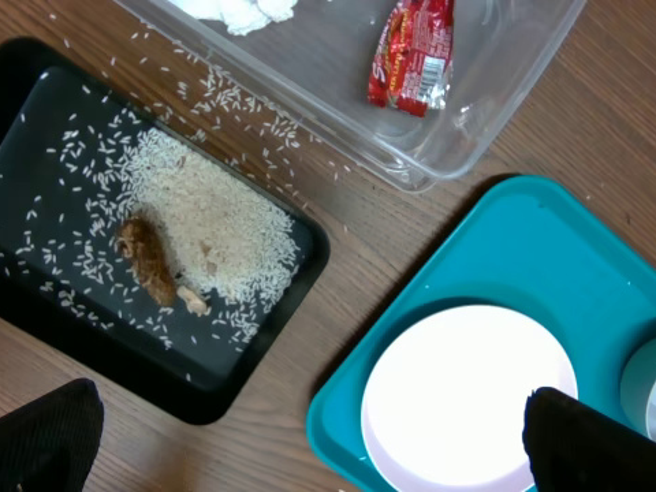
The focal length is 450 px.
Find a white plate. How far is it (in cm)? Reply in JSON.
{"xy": [458, 373], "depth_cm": 38.7}
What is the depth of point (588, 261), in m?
0.38
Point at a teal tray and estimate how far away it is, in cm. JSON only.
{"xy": [530, 258], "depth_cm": 37.8}
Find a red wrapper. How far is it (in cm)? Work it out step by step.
Location: (413, 55)
Opposite edges: (378, 46), (449, 61)
Apparent size = sqrt((449 - 378)^2 + (61 - 46)^2) = 73 px
Real size ≈ 5.4 cm
Distance from the camera = focal length * real size / apparent size = 450 * 5.4 / 73 = 33.3 cm
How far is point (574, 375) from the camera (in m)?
0.40
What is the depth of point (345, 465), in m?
0.39
